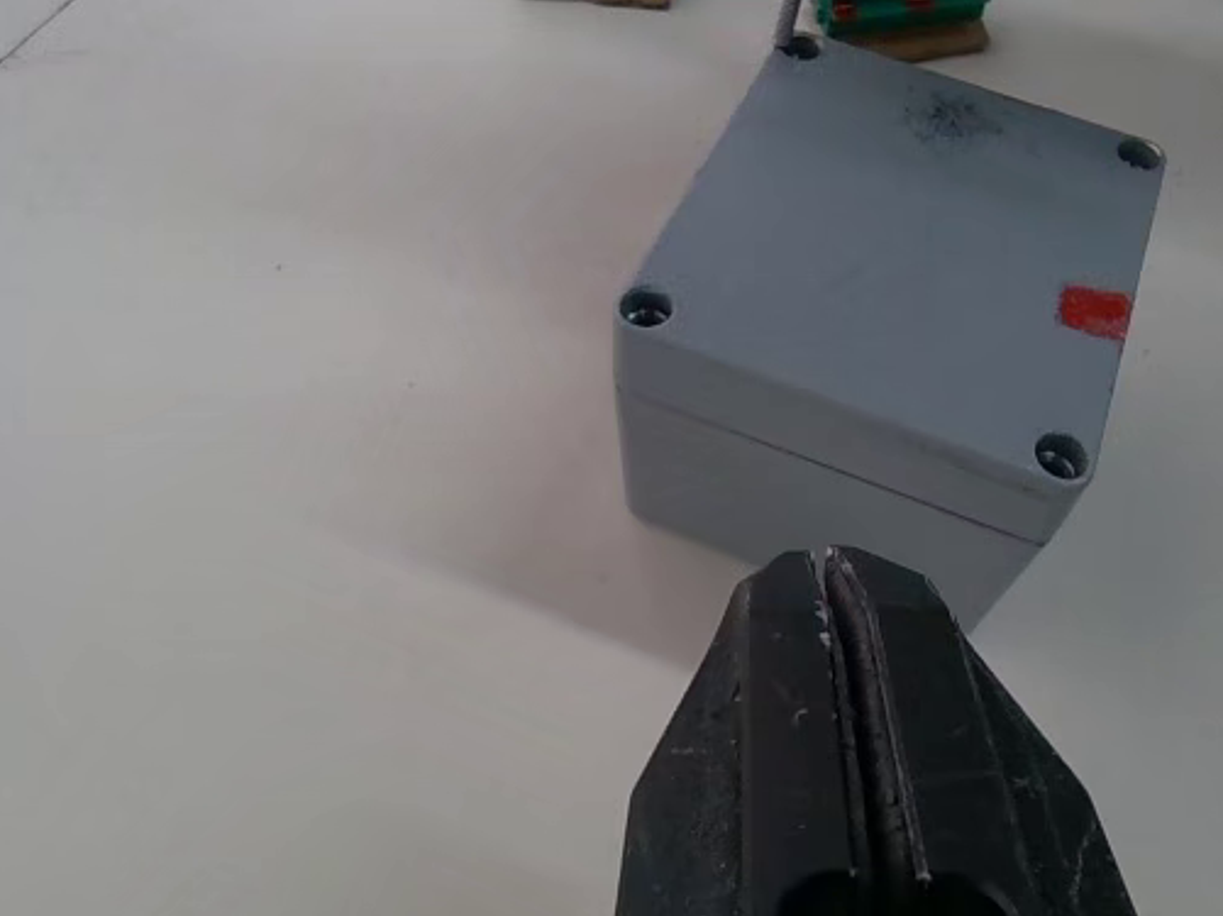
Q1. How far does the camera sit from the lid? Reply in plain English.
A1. It's about 0.140 meters away.

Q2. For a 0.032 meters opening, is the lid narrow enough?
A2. no

